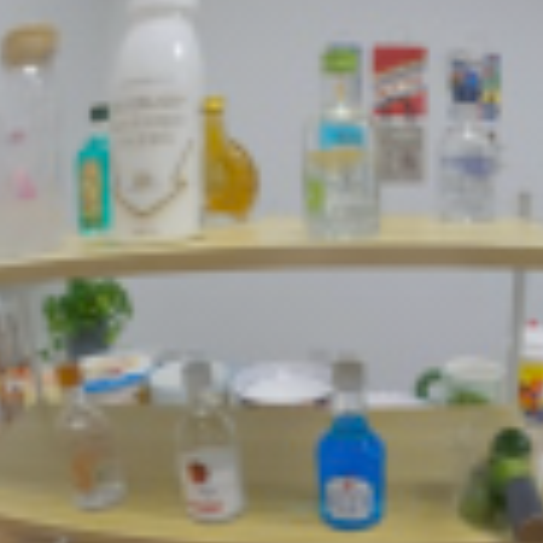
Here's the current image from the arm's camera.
Prompt: Does the big white bottle at pixel (159, 111) fall at a range of less than 0.4 m from the camera? Reply YES or NO.
Response: YES

Prompt: Has the blue bottle at pixel (352, 473) got more than 0.4 m of space between it and the camera? Reply YES or NO.
Response: NO

Prompt: Camera-wise, the surface at (75, 244) or the surface at (443, 45), which is closer?
Response: That would be the surface at (75, 244).

Prompt: Please give distance of the surface at (491, 27) from the blue bottle at pixel (352, 473). Roughly is fine.
Response: The distance is about 2.07 m.

Prompt: From the camera, how far is the surface at (515, 401)? Roughly is fine.
Response: Somewhere near 0.43 m.

Prompt: Check which of the surface at (352, 497) and the surface at (491, 27) is farther from the camera.
Response: the surface at (491, 27)

